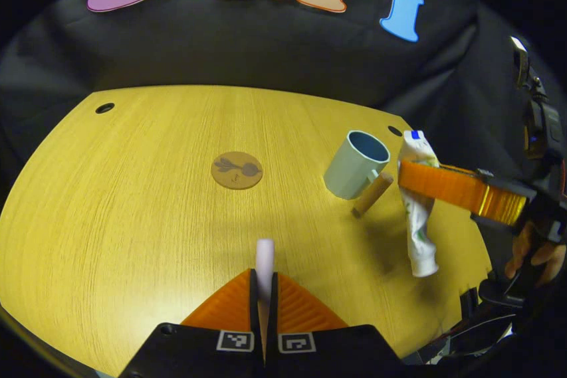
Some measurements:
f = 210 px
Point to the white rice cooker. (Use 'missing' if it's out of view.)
missing
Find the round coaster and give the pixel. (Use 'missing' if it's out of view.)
(236, 170)
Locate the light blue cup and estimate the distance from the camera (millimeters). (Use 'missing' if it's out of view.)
(355, 163), 286 mm
